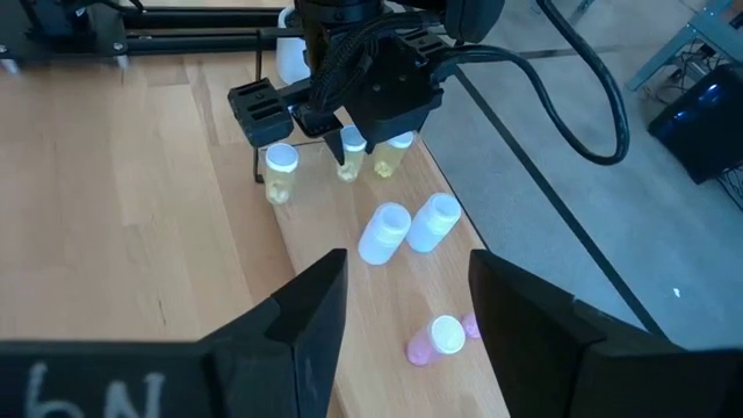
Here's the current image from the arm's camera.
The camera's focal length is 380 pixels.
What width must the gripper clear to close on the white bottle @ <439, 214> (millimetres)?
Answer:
To fit around the white bottle @ <439, 214>, the fingers should spread 32 mm.
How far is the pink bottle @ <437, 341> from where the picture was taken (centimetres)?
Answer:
In this image, the depth of the pink bottle @ <437, 341> is roughly 26.6 cm.
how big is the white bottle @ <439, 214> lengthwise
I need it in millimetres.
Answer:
In the real world, the longest dimension of the white bottle @ <439, 214> is about 64 mm.
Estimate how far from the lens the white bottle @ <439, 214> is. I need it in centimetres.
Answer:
Measured from the camera, the white bottle @ <439, 214> is 33.2 cm away.
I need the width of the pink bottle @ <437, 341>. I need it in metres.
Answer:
The width of the pink bottle @ <437, 341> is 0.023 m.
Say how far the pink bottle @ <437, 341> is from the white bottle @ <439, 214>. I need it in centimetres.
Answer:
The Euclidean distance from the pink bottle @ <437, 341> to the white bottle @ <439, 214> measures 11.1 cm.
